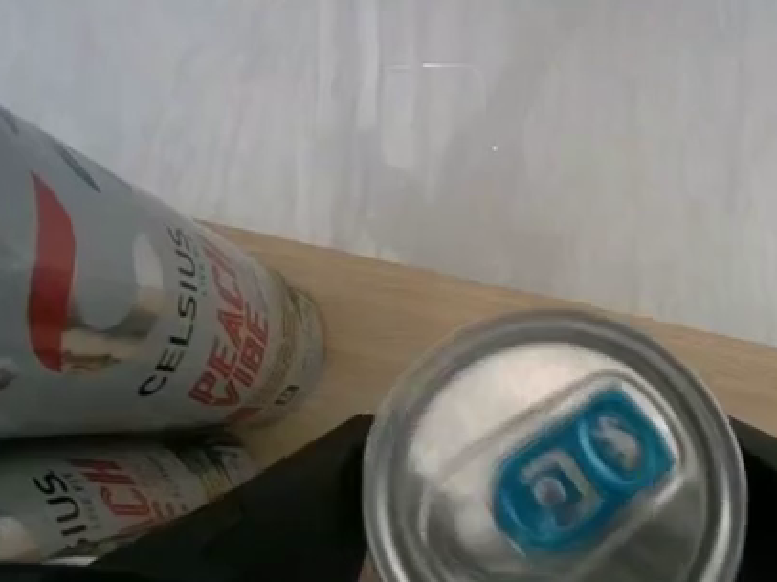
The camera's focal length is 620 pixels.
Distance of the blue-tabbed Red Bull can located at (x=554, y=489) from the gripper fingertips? About 0.03 meters straight-line.
